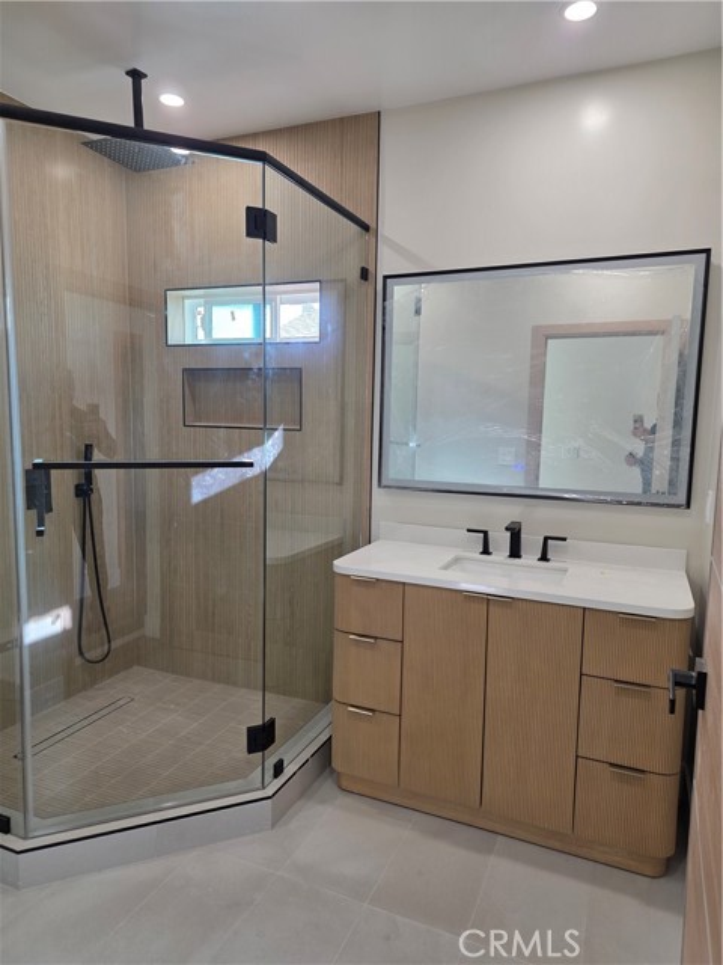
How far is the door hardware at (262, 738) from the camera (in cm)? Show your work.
Endpoints: (275, 718), (247, 754)
Actual size ~ 15.6 cm
Apparent size = sqrt((275 - 247)**2 + (754 - 718)**2) = 46 px
Focal length ~ 640 px
Depth = focal length * actual size / apparent size = 640 * 15.6 / 46 = 217.0 cm
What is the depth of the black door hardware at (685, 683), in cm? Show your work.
Endpoints: (696, 658), (696, 710)
Actual size ~ 8.6 cm
Apparent size = 710 - 658 = 52 px
Depth = focal length * actual size / apparent size = 640 * 8.6 / 52 = 105.8 cm
